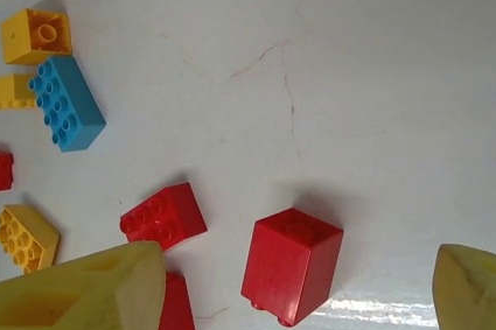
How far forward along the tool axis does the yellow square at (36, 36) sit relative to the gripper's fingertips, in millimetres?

Approximately 241 mm.

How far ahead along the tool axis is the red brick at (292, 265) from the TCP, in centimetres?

Approximately 7.9 cm.

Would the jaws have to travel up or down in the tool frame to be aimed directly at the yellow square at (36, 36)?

Down.

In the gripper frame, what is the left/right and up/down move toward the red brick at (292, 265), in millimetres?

2 mm left and 83 mm down.

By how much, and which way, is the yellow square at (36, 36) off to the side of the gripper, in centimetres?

18.7 cm left.

